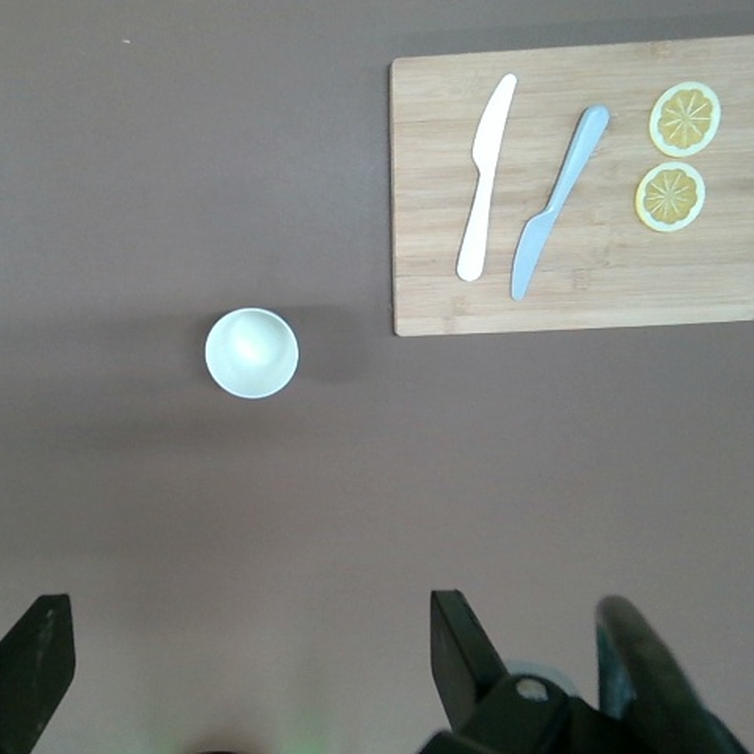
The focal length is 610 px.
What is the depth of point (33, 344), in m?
0.590
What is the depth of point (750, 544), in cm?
61.6
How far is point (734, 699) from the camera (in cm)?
65.8
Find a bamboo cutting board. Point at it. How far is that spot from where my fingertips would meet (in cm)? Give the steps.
Where the fingertips would meet: pixel (250, 600), depth: about 16.4 cm
Bamboo cutting board: pixel (578, 189), depth: about 53.3 cm
Forward = object depth - fingertip depth = 53.3 - 16.4 = 36.9 cm
Right of the fingertips: about 26.5 cm
Down from the fingertips: about -22.8 cm
Total distance = sqrt(forward^2 + right^2 + down^2) = sqrt(36.9^2 + 26.5^2 + (-22.8)^2) = 50.8 cm
